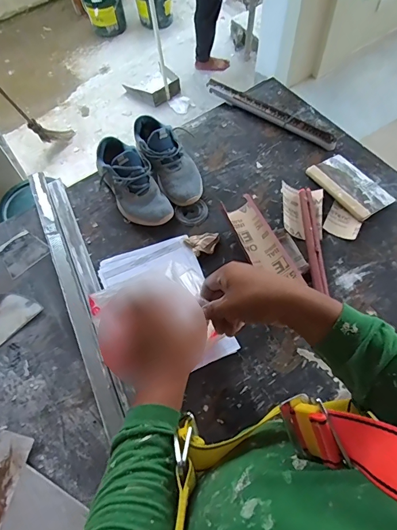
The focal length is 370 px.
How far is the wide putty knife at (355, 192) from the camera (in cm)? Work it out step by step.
Edges: (321, 162), (378, 211)
True size across the view ≈ 18.7 cm
Apparent size = √((378 − 321)² + (211 − 162)²) = 75 px
Depth = focal length × true size / apparent size = 370 × 18.7 / 75 = 92.3 cm
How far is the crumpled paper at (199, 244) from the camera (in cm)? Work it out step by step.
Edges: (186, 244), (219, 237)
True size across the view ≈ 8.0 cm
Apparent size = √((219 − 186)² + (244 − 237)²) = 34 px
Depth = focal length × true size / apparent size = 370 × 8.0 / 34 = 87.1 cm
